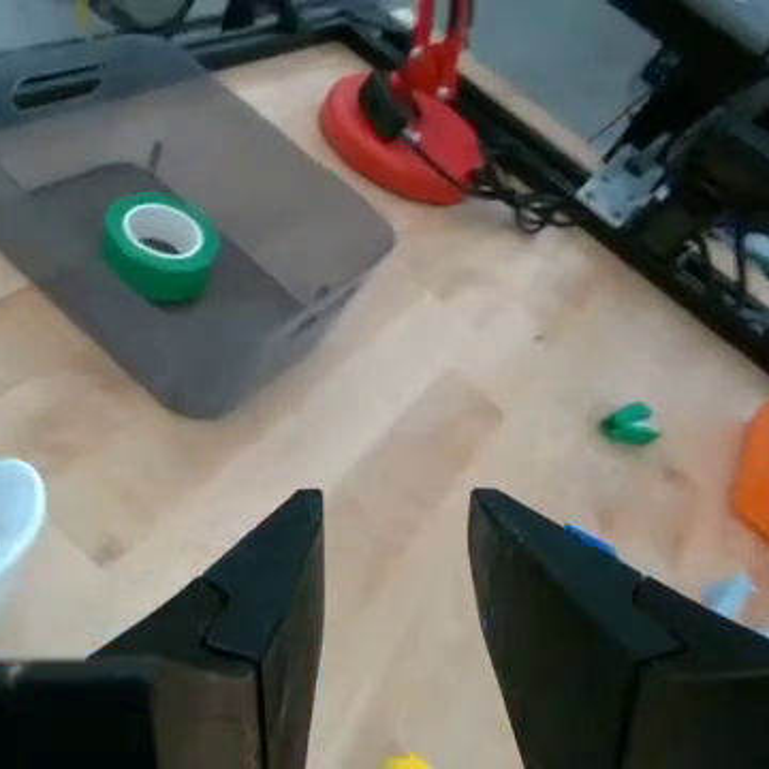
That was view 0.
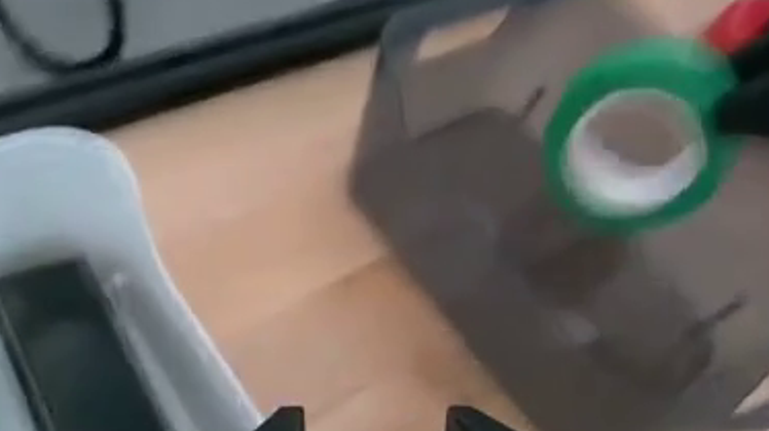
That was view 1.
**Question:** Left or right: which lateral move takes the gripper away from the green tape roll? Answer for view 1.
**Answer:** Left

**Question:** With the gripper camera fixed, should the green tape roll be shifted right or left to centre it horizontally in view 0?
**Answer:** Right

